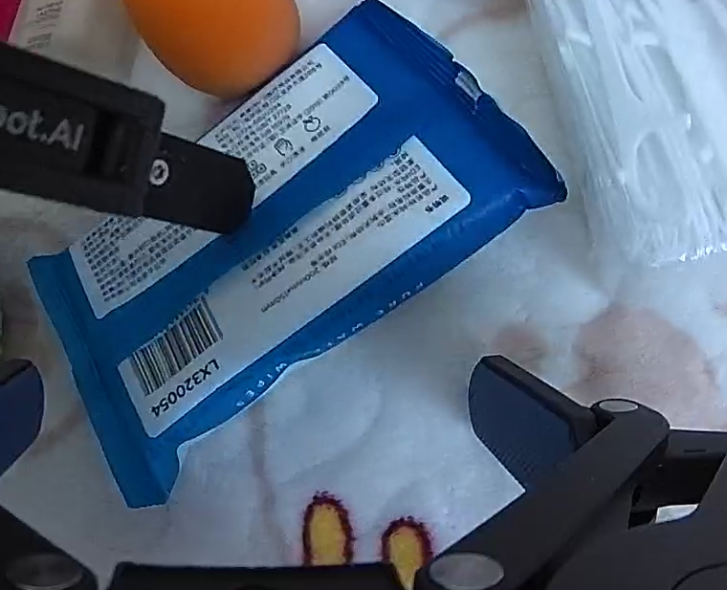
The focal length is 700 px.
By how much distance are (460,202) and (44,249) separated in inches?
5.32

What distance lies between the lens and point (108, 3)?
214mm

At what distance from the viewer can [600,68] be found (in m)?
0.146

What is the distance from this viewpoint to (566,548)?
0.224 feet

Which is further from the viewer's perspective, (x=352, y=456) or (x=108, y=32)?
(x=108, y=32)

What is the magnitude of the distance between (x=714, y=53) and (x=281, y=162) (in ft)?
0.354

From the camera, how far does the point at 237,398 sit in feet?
0.535

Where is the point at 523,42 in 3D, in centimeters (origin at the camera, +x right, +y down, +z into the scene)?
(4.4, -6.5, 17.9)

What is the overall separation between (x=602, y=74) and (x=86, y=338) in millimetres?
142

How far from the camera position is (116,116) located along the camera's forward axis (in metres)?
0.100

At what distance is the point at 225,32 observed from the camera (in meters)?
0.180

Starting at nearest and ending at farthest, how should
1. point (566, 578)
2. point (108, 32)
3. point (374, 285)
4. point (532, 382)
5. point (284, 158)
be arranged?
point (566, 578)
point (532, 382)
point (374, 285)
point (284, 158)
point (108, 32)

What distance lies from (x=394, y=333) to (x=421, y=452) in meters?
0.029

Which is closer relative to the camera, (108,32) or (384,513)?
(384,513)

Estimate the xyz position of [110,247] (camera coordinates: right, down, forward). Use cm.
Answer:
(-6.7, -1.2, 18.2)

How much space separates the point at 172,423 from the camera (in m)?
0.156

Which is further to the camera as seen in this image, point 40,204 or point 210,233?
point 40,204

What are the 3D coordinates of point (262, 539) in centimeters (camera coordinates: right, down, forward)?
(-2.3, 6.0, 16.7)

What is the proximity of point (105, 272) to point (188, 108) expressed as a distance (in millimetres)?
60

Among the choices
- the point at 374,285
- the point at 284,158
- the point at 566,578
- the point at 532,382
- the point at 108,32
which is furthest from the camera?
the point at 108,32

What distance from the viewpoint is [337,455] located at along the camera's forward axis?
16.8cm

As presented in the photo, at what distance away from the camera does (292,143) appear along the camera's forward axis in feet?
0.580
